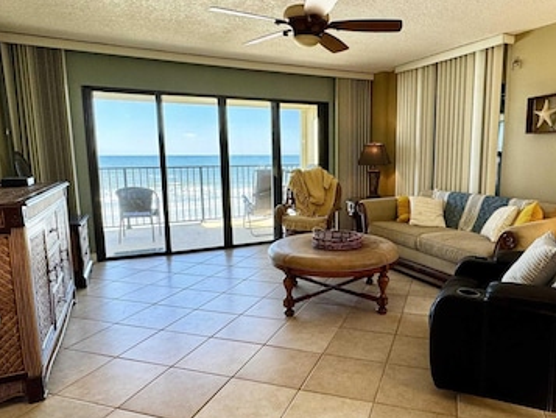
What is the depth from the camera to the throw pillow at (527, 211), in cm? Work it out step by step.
Edge pixels: (513, 221), (543, 213)
Actual size across the line of sight ~ 27.4 cm
Size in pixels = sqrt((543 - 513)**2 + (221 - 213)**2) = 31 px
Focal length ~ 390 px
Distance from the camera = focal length * actual size / size in pixels = 390 * 27.4 / 31 = 344.7 cm
